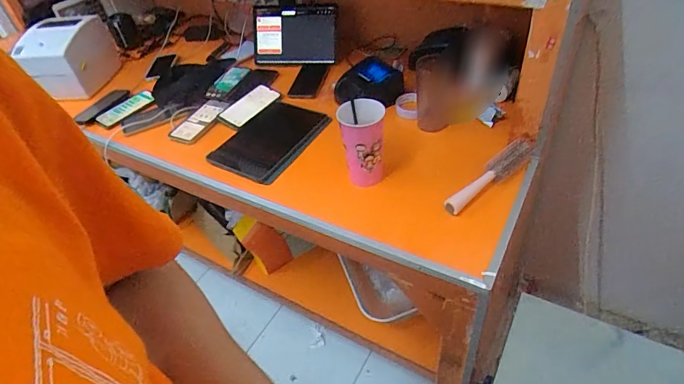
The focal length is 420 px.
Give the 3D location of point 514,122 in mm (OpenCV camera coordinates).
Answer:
(382, -154, 923)

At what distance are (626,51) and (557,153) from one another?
339 mm

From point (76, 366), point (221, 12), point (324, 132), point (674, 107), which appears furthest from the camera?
point (221, 12)

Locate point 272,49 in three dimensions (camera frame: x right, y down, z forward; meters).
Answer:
(-0.227, -0.465, 1.360)

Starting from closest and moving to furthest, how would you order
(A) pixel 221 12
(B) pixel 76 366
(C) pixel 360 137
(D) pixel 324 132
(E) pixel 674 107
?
(B) pixel 76 366
(C) pixel 360 137
(D) pixel 324 132
(E) pixel 674 107
(A) pixel 221 12

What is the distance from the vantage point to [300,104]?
113.4 centimetres

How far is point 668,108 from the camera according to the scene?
4.280 ft

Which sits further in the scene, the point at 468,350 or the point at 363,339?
the point at 363,339

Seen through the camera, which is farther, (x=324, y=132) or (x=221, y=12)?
(x=221, y=12)

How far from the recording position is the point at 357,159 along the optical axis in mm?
799

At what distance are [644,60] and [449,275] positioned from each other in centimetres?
104.5

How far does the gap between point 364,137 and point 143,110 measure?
74.6 cm

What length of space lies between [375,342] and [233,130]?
848mm

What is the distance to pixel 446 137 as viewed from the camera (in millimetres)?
943

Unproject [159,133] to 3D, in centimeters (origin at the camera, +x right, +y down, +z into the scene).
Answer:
(-46.8, -15.0, 106.7)

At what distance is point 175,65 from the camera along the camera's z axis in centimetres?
134.6

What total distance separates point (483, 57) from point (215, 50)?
97.0cm

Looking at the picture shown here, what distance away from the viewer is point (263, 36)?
1.354 metres

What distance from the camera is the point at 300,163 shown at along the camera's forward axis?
102.4 centimetres

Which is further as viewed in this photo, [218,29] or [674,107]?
[218,29]

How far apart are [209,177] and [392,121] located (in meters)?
0.459

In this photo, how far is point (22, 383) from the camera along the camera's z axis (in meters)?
0.125

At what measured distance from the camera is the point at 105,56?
60.23 inches
